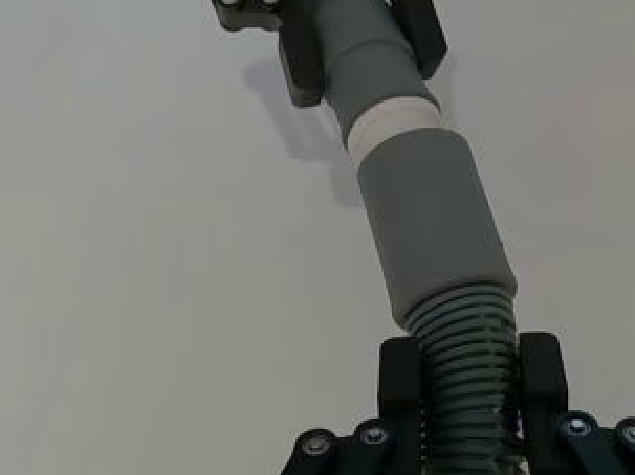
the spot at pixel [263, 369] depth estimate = 30 cm
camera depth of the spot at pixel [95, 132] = 36 cm
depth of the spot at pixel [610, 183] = 37 cm
